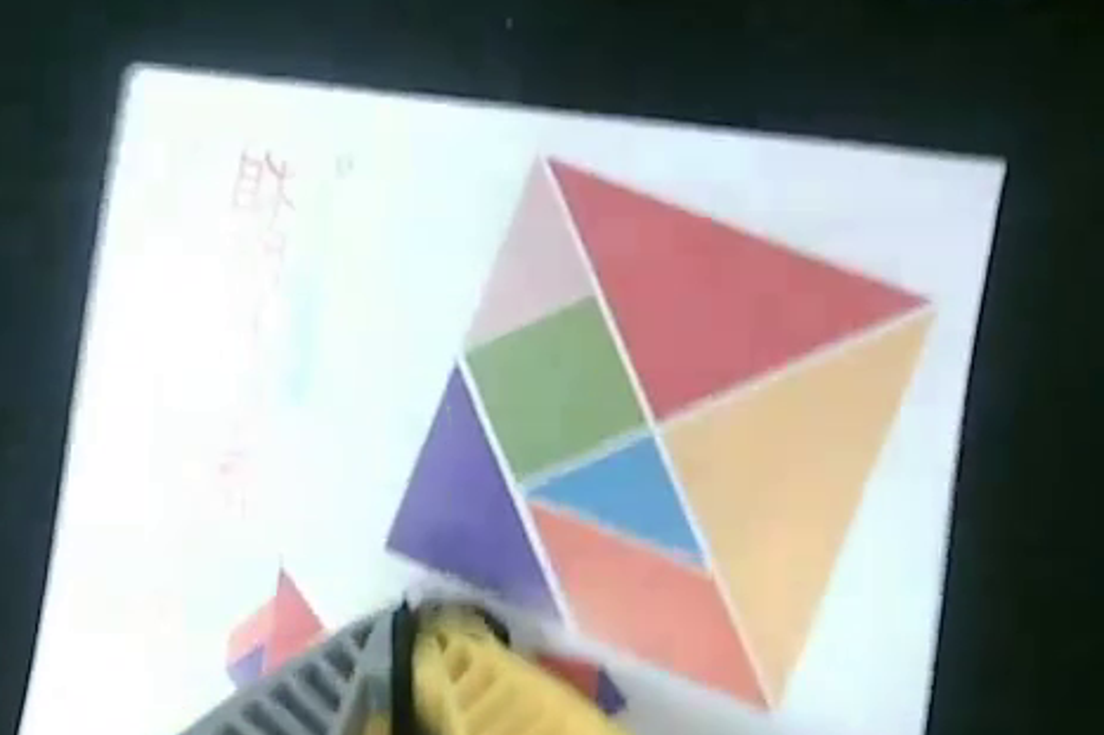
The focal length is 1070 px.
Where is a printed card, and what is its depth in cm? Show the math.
Location: (204, 388)
Endpoints: (66, 469), (943, 566)
Apparent size = sqrt((943 - 66)^2 + (566 - 469)^2) = 882 px
True size ≈ 12.1 cm
Distance = focal length * true size / apparent size = 1070 * 12.1 / 882 = 14.7 cm
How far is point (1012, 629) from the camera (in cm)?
13.8
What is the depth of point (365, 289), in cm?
15.0
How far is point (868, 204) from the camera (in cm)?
13.9
